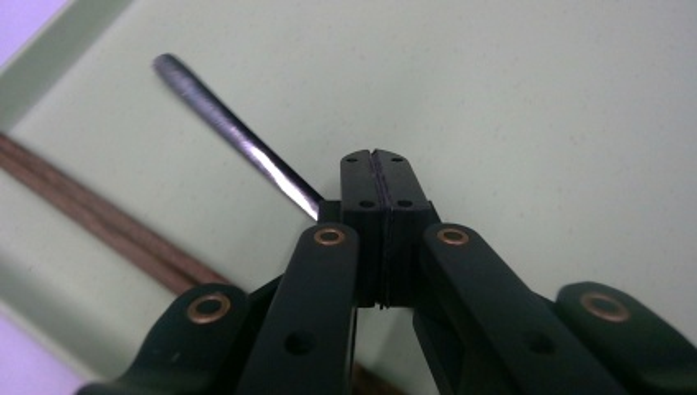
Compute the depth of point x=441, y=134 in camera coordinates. Approximately 12 centimetres.
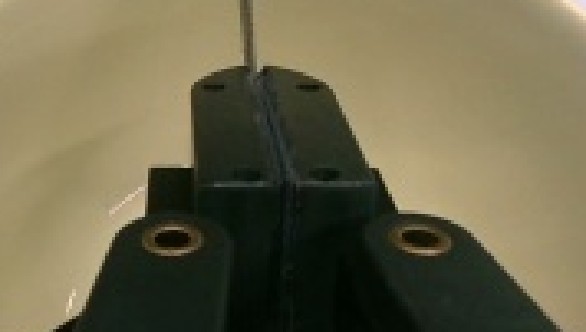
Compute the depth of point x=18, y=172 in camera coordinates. Approximately 12 centimetres.
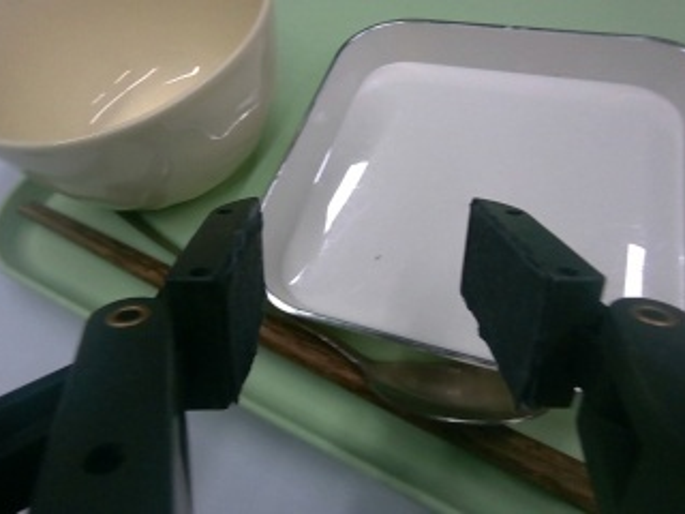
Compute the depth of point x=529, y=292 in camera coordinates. Approximately 8 centimetres.
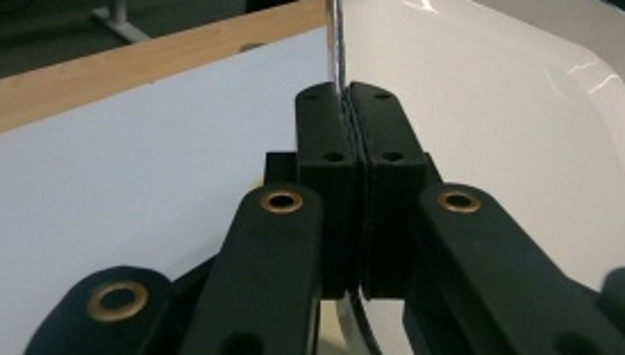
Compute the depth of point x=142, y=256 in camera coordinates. Approximately 28 centimetres.
